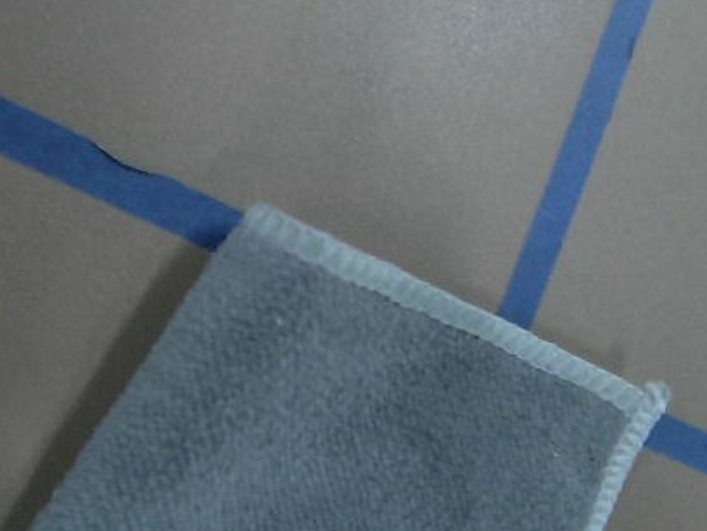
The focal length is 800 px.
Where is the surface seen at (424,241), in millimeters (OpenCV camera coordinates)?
(17, -6, 190)

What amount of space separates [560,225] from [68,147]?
11.9 cm

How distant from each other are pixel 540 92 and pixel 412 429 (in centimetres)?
8.8

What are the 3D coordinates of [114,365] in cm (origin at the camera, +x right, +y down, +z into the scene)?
(-5.0, 2.1, 16.5)

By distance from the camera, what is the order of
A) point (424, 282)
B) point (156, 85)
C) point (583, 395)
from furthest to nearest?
1. point (583, 395)
2. point (424, 282)
3. point (156, 85)

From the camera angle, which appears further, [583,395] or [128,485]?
[583,395]

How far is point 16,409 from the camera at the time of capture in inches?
6.21

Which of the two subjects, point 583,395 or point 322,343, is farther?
point 583,395

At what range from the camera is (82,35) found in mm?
158

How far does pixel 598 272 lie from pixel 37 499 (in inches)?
5.64

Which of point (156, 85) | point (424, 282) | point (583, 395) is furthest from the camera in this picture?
point (583, 395)

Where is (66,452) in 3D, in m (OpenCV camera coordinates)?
(-0.059, 0.038, 0.162)

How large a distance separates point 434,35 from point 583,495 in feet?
0.40

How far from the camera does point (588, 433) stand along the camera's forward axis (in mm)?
210

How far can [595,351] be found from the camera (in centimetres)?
21.1

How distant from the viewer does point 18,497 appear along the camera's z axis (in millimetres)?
159

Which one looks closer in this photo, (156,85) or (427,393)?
(156,85)

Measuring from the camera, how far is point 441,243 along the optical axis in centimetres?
19.2

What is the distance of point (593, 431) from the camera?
0.692 ft

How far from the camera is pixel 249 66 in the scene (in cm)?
17.2

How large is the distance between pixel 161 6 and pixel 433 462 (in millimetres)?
120

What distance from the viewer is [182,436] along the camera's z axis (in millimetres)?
169

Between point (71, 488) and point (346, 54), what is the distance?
0.11 m
